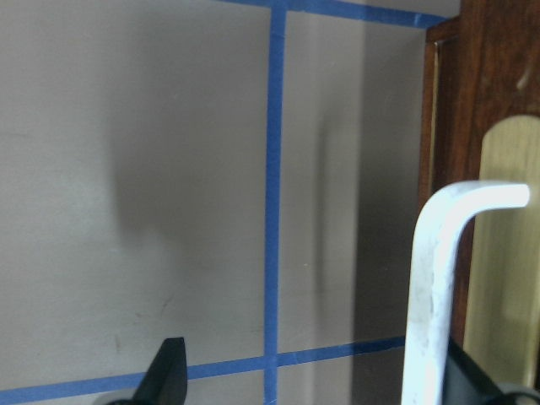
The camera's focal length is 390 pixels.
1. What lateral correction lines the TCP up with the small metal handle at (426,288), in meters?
Around 0.039 m to the right.
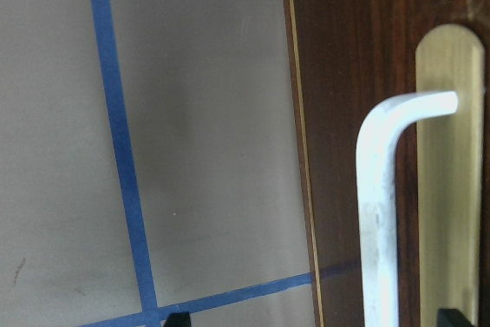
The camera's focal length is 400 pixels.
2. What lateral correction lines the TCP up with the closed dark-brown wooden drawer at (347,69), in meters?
Around 0.021 m to the right.
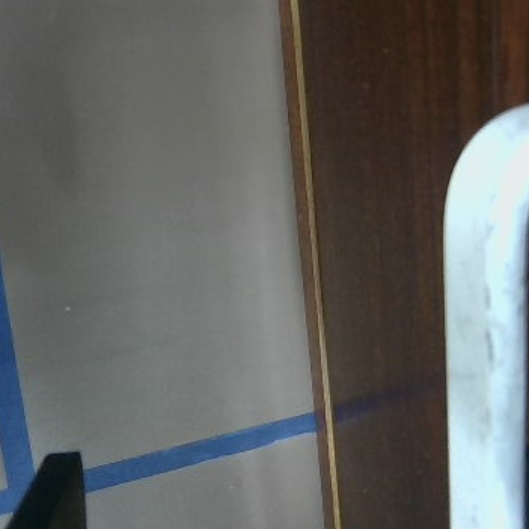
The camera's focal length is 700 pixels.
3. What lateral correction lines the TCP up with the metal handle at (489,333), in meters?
Around 0.029 m to the right.
